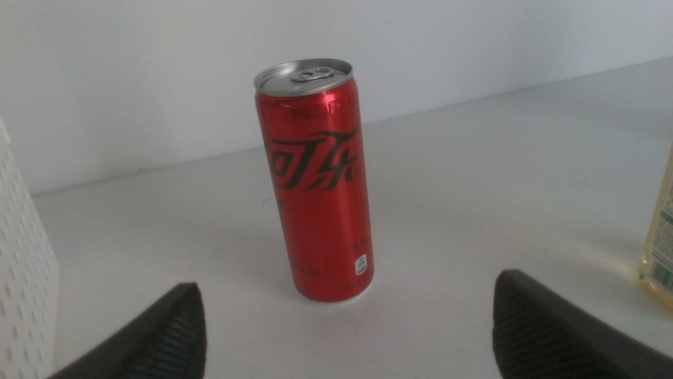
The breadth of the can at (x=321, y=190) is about 2.1in.
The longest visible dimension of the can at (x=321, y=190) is 5.9in.
